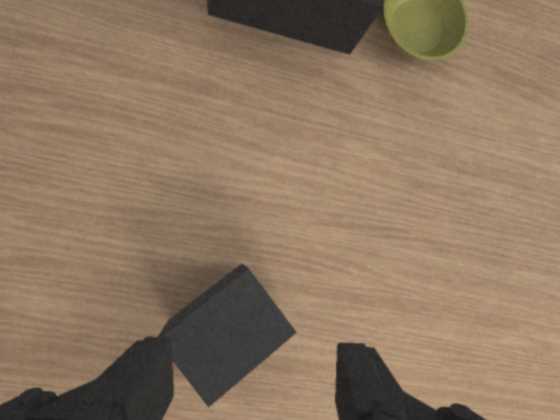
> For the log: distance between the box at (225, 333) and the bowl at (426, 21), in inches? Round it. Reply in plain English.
The straight-line distance between the box at (225, 333) and the bowl at (426, 21) is 12 inches.
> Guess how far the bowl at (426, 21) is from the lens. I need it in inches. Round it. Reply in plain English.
Looking through the camera, the bowl at (426, 21) is about 11 inches away.
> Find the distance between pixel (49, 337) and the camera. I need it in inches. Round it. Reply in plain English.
In this image, the depth of pixel (49, 337) is roughly 8 inches.
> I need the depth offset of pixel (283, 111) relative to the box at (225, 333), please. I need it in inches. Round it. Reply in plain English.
The depth of pixel (283, 111) exceeds that of the box at (225, 333) by 3 inches.
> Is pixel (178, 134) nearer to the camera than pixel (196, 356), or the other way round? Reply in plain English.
In the comparison between pixel (196, 356) and pixel (178, 134), the closer to the camera is pixel (196, 356).
